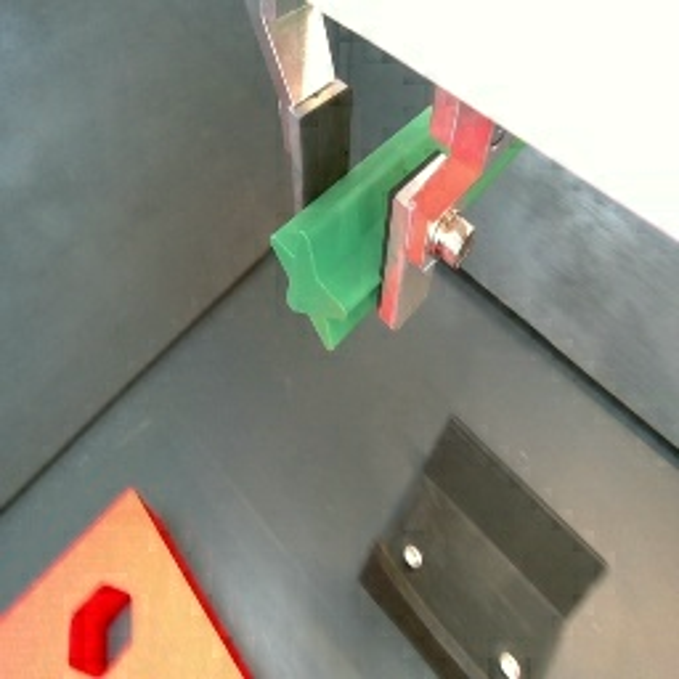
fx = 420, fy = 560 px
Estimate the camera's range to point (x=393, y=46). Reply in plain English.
Point (x=393, y=46) lies at roughly 8.3 centimeters from the camera.

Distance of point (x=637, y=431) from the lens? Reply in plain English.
Relative to the camera, point (x=637, y=431) sits at a depth of 34.3 centimeters.

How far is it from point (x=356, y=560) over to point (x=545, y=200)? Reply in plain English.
Between point (x=356, y=560) and point (x=545, y=200), the distance is 27.7 centimeters.

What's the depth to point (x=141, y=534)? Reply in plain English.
The distance from the camera to point (x=141, y=534) is 24.5 centimeters.

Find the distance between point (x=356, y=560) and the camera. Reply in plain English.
Relative to the camera, point (x=356, y=560) sits at a depth of 29.3 centimeters.

